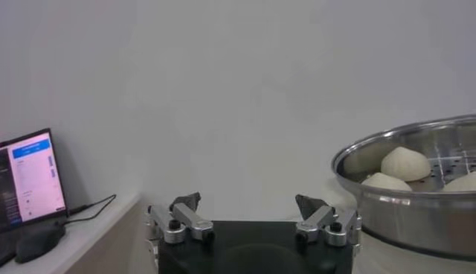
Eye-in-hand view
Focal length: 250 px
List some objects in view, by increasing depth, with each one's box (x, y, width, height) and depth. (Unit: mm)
metal steamer pot: [332, 115, 144, 146], 257 mm
white steamed bun: [362, 173, 50, 18], 359 mm
white steamed bun: [381, 147, 50, 35], 421 mm
black computer mouse: [15, 224, 50, 40], 461 mm
black laptop: [0, 129, 68, 137], 662 mm

